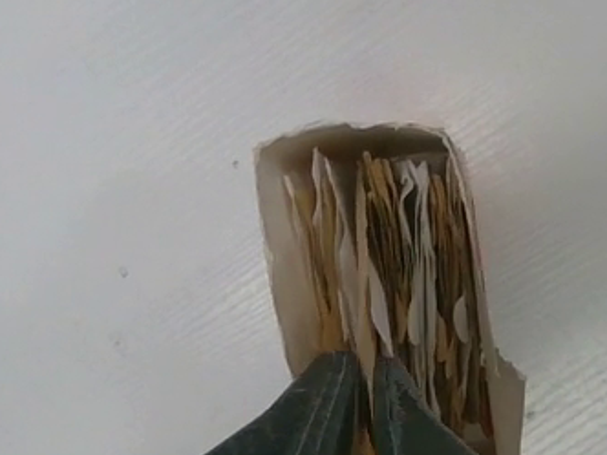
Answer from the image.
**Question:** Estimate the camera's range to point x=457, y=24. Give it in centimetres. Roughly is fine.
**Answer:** 32

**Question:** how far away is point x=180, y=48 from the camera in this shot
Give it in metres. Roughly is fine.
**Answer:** 0.34

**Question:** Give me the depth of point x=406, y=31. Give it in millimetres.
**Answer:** 321

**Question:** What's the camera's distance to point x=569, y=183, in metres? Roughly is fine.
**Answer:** 0.31

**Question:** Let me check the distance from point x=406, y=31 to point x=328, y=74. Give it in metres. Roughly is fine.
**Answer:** 0.04

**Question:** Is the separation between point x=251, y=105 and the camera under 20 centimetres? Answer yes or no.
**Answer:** No

